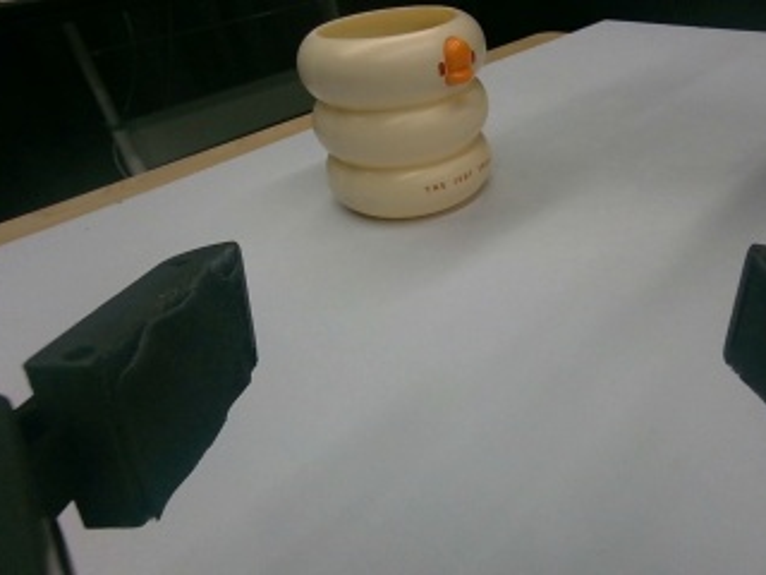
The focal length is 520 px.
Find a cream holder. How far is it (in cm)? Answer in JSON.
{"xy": [391, 61], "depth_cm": 24.6}
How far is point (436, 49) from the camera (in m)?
0.25
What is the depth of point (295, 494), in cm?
16.7
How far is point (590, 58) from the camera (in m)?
0.55
